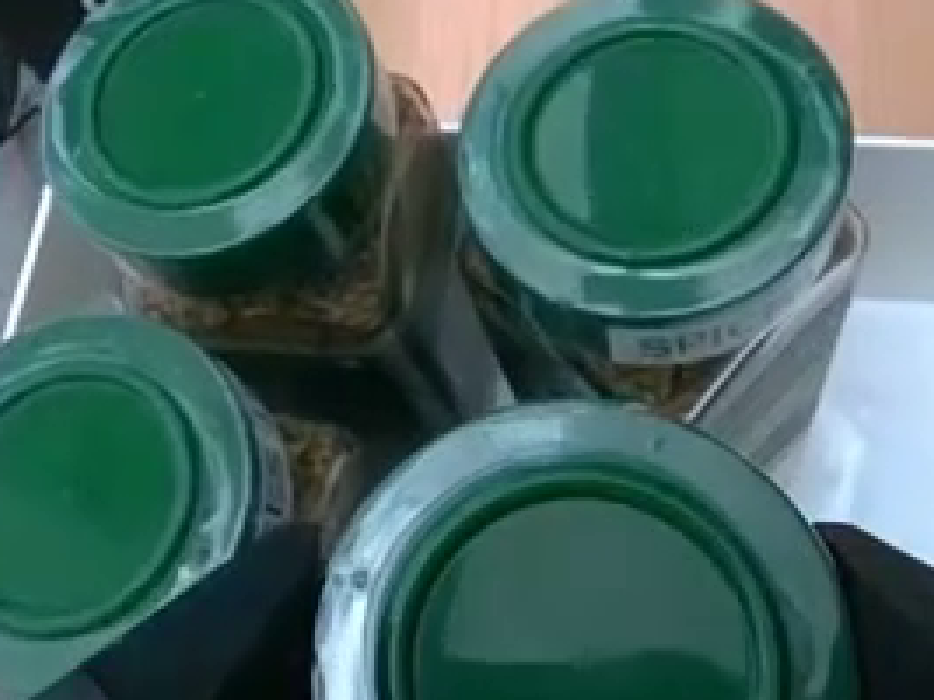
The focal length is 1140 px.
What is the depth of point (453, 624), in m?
0.091
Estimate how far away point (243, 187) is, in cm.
13.4
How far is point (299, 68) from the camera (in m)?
0.138
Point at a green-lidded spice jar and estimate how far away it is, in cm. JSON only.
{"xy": [592, 687], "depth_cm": 8.9}
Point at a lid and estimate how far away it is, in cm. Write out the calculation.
Position in the image: (215, 120)
Opposite edges: (47, 147), (376, 100)
Size in the image = sqrt((376 - 47)^2 + (147 - 100)^2) = 332 px
Real size ≈ 4.2 cm
Depth = focal length * real size / size in the image = 1140 * 4.2 / 332 = 14.4 cm
